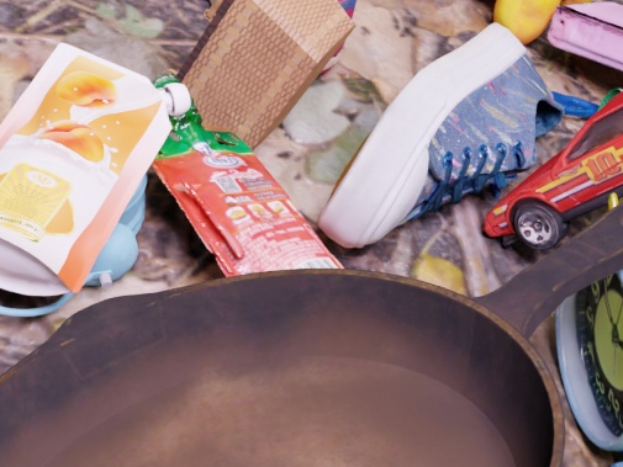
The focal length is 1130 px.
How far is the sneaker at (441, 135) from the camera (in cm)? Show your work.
Opposite edges: (318, 225), (543, 79)
True size across the line of sight ≈ 15.4 cm
Size in pixels = √((543 − 318)² + (225 − 79)²) = 268 px
Depth = focal length × true size / size in pixels = 1130 × 15.4 / 268 = 64.9 cm
